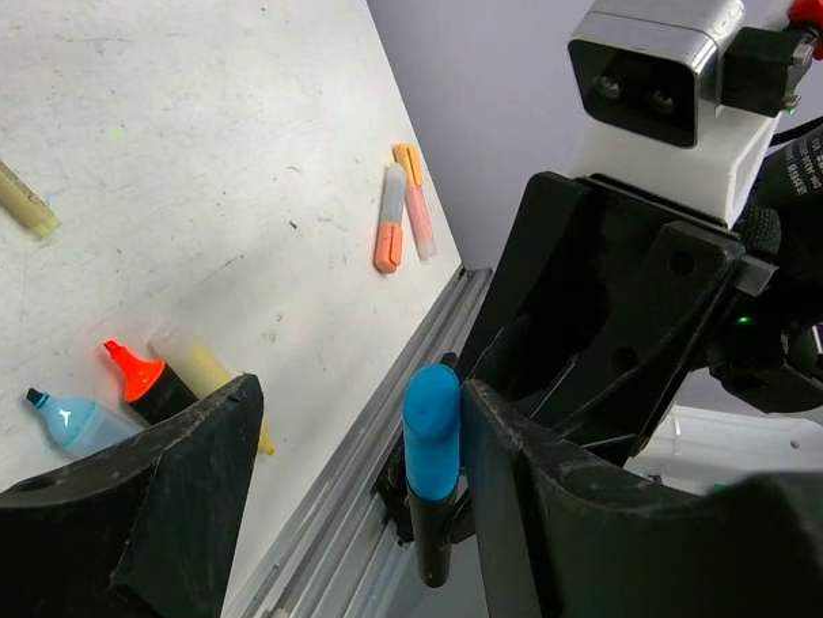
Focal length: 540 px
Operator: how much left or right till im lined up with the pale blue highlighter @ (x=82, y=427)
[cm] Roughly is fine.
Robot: Left 12 centimetres
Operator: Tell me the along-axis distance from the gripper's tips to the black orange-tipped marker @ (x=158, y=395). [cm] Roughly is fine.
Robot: 6 centimetres
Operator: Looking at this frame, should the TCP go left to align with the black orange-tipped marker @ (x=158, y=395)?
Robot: Yes
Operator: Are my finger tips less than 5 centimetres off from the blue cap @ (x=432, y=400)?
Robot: Yes
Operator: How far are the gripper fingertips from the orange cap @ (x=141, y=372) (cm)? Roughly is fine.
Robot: 15 centimetres
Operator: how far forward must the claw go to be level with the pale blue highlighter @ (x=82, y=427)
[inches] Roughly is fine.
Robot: 1 inch
